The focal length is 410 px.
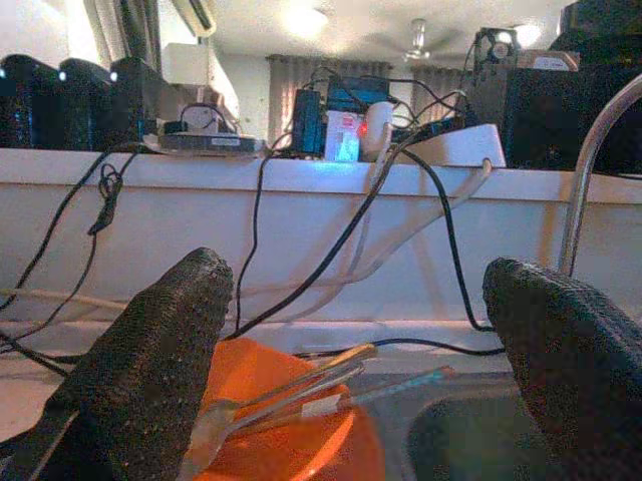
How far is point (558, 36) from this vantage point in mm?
646

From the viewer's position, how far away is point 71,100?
47.5cm

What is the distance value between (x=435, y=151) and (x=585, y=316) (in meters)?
0.42

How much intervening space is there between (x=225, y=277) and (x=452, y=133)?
1.321ft

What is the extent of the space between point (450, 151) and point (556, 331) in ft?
1.32

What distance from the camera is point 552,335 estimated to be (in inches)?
2.96

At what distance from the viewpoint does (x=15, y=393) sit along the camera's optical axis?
0.39 metres

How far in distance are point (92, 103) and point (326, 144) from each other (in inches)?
11.16

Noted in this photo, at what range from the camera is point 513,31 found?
0.64 metres

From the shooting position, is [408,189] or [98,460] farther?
[408,189]

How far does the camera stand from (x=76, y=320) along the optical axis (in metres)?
0.46

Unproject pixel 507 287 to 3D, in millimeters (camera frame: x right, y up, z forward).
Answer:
(41, -10, 92)

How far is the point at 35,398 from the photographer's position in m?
0.39

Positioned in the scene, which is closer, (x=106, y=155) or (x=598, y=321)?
(x=598, y=321)

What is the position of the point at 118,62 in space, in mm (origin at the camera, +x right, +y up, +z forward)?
(-237, 207, 465)

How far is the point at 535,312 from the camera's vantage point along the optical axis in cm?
8.1

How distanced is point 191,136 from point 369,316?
0.973 feet

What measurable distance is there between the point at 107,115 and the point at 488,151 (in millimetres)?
443

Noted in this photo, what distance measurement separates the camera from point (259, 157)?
1.441 feet

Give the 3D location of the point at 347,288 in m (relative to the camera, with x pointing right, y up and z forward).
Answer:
(0.027, -0.056, 0.498)

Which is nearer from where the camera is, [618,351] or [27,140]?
[618,351]
